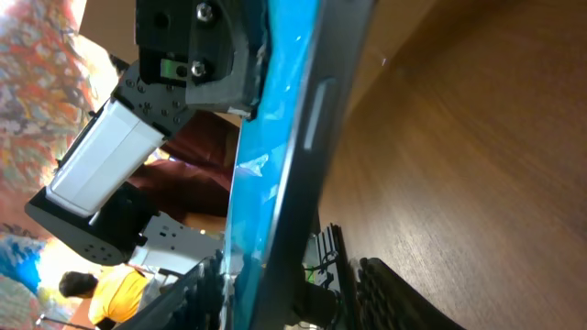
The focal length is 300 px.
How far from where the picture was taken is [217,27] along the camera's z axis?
11.7 cm

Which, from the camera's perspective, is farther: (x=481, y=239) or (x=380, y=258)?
(x=380, y=258)

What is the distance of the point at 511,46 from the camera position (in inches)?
18.53

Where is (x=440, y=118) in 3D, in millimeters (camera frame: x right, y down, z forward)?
(272, -83, 538)

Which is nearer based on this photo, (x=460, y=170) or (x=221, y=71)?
(x=221, y=71)

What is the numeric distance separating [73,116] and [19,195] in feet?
3.227

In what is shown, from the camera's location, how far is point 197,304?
7.5cm

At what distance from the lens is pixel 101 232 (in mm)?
341

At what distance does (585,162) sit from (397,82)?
18.96 inches

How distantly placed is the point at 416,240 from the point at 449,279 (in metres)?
0.084

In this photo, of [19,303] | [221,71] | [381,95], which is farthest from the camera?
[19,303]

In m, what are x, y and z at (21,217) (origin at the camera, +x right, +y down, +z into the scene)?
(-2.440, 0.484, 2.672)

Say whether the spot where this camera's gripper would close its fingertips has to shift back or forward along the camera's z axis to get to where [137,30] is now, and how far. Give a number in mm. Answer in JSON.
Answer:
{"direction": "forward", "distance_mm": 41}

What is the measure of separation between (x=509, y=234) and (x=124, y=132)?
426mm

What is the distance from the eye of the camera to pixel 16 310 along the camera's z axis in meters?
3.201

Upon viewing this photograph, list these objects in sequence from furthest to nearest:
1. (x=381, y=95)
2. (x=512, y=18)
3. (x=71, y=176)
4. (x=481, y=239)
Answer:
(x=381, y=95)
(x=512, y=18)
(x=481, y=239)
(x=71, y=176)

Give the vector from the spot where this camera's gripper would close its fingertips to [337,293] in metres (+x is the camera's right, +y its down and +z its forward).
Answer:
(0.082, 0.191, 0.422)

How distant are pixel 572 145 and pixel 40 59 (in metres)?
2.776

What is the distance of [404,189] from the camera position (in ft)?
1.759

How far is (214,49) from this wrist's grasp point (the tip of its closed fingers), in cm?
8.9

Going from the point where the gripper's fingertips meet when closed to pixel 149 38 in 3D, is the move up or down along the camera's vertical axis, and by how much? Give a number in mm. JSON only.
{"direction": "up", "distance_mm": 94}

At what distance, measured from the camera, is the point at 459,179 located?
43.8 centimetres

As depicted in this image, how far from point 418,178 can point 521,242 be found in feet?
0.664

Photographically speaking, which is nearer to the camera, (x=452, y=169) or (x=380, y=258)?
(x=452, y=169)

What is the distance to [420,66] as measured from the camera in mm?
682

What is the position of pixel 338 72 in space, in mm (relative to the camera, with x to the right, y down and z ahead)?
(10, -19, 61)

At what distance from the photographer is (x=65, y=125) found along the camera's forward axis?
229.4cm
